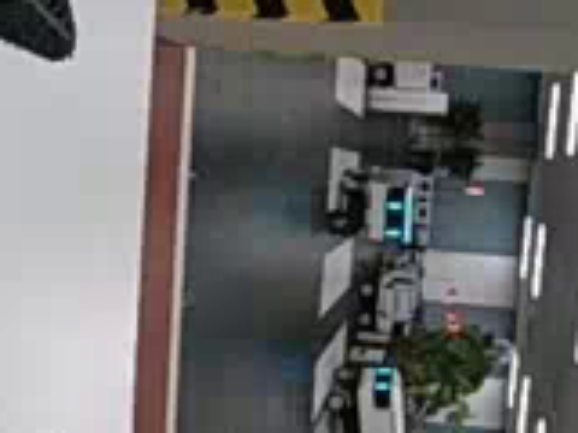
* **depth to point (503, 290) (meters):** 12.32
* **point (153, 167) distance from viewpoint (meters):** 2.89
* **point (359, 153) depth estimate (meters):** 8.65
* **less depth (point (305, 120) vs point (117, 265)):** point (117, 265)
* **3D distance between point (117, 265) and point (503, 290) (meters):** 12.39
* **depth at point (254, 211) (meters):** 4.35
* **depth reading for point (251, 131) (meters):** 4.17
